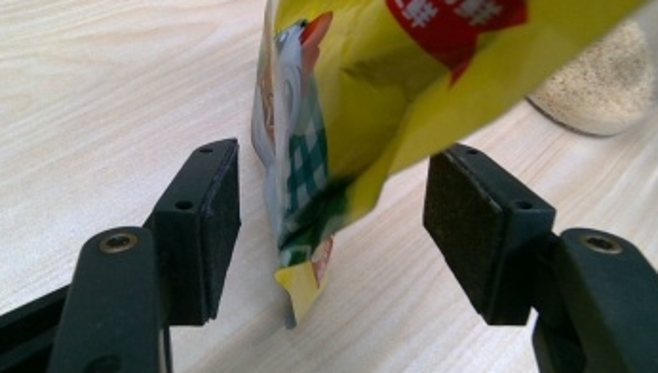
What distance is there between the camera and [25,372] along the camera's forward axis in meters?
0.060

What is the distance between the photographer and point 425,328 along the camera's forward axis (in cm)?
15.5

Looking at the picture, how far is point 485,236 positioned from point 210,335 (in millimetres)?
95

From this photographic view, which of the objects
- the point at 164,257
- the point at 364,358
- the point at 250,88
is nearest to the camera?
the point at 164,257

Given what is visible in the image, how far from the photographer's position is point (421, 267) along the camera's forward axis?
0.167m

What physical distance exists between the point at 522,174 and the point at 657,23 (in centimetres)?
8.4

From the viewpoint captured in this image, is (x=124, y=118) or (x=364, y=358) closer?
(x=364, y=358)

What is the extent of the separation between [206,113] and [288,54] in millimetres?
104

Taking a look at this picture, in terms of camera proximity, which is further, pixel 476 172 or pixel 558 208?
pixel 558 208

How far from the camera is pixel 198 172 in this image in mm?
87

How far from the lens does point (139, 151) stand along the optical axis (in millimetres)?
162

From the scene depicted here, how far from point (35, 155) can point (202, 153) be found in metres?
0.098

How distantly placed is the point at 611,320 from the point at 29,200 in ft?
0.547

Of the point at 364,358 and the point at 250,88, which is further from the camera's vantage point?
the point at 250,88

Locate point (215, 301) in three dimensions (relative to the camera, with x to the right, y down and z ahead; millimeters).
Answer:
(-23, 23, 82)

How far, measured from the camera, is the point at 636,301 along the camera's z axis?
0.061m

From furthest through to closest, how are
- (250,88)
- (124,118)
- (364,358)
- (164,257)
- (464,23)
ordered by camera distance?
(250,88)
(124,118)
(364,358)
(164,257)
(464,23)

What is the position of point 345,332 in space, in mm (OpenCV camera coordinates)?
(5, 51, 146)

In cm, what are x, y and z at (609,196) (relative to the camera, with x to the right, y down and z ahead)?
(14.3, 0.5, 21.8)

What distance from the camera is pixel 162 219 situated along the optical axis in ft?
0.241

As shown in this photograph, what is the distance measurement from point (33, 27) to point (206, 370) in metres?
0.173

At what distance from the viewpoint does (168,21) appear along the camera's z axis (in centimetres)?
20.4

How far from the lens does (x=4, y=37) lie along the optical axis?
0.174 metres
